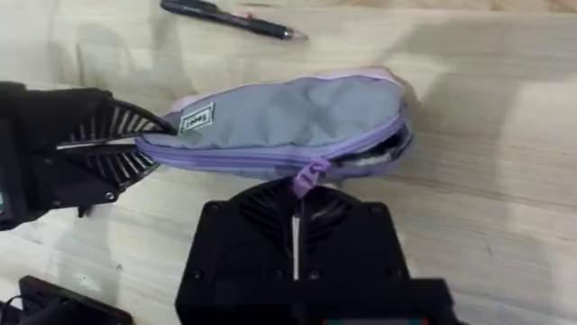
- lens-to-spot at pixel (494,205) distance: 26.3 cm
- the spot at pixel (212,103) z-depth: 27.1 cm
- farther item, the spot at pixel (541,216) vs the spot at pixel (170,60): The spot at pixel (170,60)
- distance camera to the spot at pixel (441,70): 25.3 cm
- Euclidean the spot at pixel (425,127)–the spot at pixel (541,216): 10.9 cm
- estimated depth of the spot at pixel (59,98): 23.5 cm
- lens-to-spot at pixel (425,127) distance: 26.6 cm
